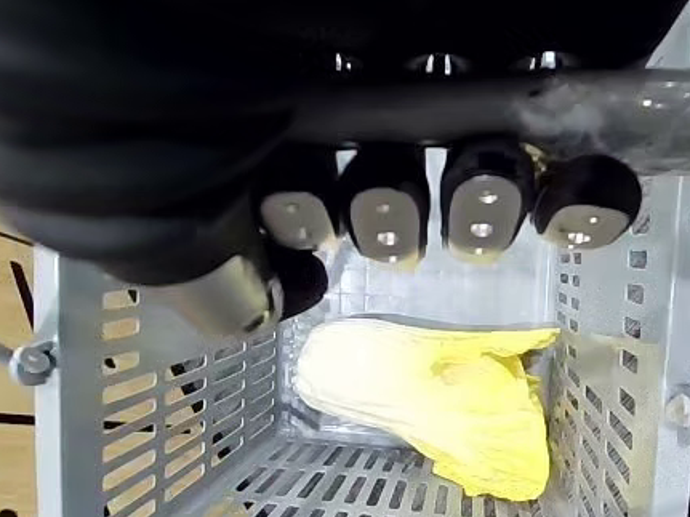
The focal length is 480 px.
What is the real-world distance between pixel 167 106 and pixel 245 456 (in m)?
0.333

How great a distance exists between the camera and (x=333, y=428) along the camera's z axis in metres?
0.370

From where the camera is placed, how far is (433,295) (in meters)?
0.373

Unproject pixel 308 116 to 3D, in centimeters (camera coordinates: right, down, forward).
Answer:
(-0.5, -2.2, 7.5)

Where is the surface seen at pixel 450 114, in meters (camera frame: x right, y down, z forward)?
(0.016, -0.022, 0.073)

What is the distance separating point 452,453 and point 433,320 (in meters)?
0.100

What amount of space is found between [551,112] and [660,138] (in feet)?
0.059

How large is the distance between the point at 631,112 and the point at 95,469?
264 millimetres

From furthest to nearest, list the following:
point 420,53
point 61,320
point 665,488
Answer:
point 61,320, point 665,488, point 420,53

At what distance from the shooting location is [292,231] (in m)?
0.086

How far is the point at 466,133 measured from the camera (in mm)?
76

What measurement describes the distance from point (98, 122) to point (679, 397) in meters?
0.179

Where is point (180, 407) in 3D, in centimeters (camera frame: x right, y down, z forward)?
(-10.4, 9.5, 31.4)

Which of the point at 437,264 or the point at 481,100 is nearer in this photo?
the point at 481,100

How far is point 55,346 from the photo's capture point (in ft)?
0.732

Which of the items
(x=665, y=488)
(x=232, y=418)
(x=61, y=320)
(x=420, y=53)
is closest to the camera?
(x=420, y=53)

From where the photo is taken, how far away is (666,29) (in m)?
0.063

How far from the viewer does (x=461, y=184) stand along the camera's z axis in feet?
0.241

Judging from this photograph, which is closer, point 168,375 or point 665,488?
point 665,488

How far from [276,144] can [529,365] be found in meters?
0.322

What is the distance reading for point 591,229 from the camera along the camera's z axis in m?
0.077

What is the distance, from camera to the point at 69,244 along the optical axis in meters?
0.070

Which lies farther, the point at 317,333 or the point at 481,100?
the point at 317,333
